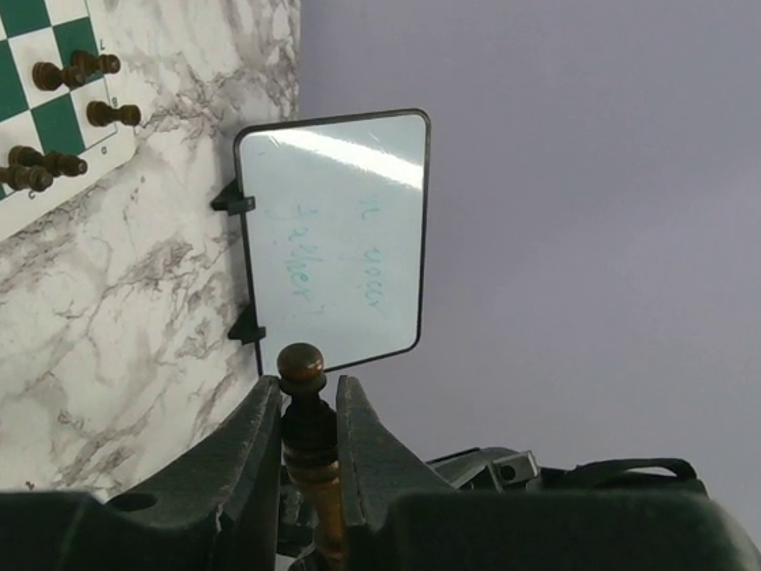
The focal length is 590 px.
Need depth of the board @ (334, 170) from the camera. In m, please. 0.602
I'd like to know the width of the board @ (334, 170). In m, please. 0.206
